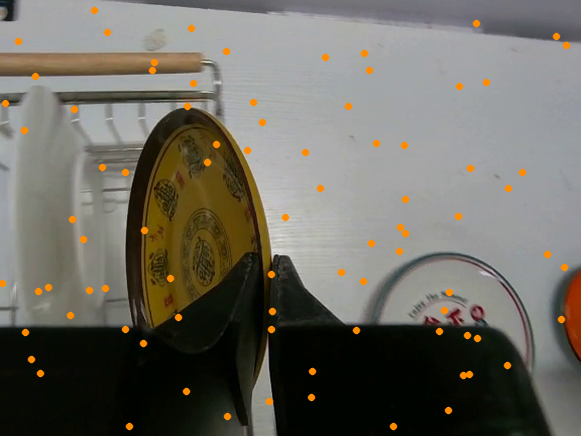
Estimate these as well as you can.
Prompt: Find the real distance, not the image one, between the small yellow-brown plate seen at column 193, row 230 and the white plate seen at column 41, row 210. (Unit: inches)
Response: approximately 3.1 inches

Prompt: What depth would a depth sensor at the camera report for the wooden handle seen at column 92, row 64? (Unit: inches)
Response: approximately 10.3 inches

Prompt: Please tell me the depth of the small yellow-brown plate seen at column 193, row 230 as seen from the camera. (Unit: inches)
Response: approximately 7.9 inches

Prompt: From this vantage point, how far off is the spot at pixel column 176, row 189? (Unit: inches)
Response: approximately 8.2 inches

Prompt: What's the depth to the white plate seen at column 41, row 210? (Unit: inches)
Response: approximately 7.9 inches

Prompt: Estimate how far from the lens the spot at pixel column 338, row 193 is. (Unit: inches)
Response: approximately 18.8 inches

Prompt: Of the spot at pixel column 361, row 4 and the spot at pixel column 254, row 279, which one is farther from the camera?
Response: the spot at pixel column 361, row 4

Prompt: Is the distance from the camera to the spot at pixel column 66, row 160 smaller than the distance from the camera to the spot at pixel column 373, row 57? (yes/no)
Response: yes

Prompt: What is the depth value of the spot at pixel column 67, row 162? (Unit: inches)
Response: approximately 9.3 inches

